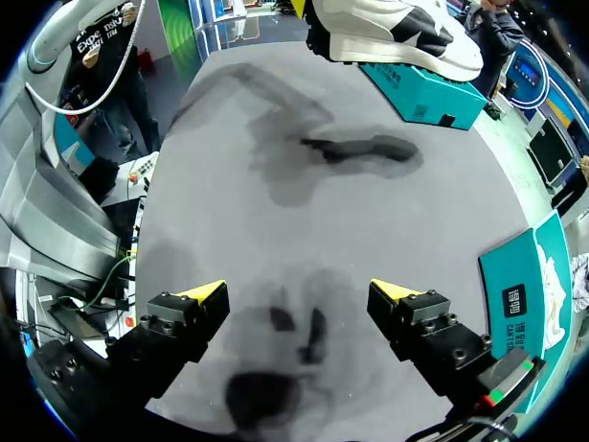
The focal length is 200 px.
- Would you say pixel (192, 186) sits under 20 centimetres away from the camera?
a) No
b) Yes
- a)
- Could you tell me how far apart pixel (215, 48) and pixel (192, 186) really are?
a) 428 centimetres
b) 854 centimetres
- a)
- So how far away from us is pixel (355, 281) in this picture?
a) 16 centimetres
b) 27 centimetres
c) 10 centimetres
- b)
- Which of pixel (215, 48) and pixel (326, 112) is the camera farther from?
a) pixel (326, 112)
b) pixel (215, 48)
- b)
